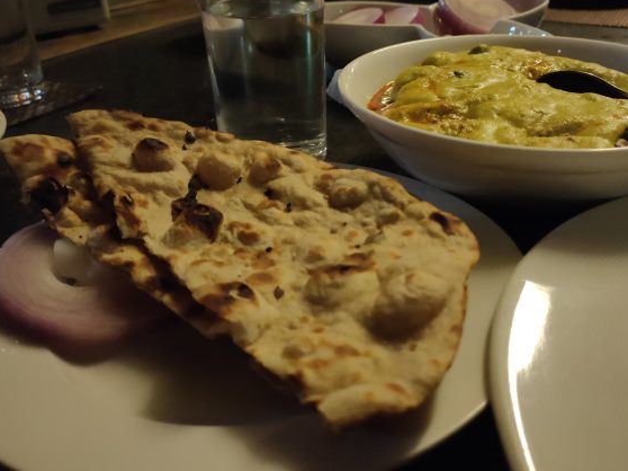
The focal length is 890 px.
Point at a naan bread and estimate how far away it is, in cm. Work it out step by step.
Location: (292, 256)
Edge pixels: (69, 117), (454, 354)
Size in the image = √((454 - 69)² + (354 - 117)²) = 452 px
Actual size ≈ 18.4 cm
Depth = focal length · actual size / size in the image = 890 · 18.4 / 452 = 36.2 cm
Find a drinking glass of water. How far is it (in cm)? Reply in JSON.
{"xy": [263, 27], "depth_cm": 51.8}
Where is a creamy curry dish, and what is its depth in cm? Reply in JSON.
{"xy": [527, 101], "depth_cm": 46.5}
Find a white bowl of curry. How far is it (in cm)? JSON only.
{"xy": [531, 120], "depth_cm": 45.5}
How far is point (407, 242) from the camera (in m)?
0.365
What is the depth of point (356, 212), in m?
0.393
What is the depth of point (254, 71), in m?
0.526
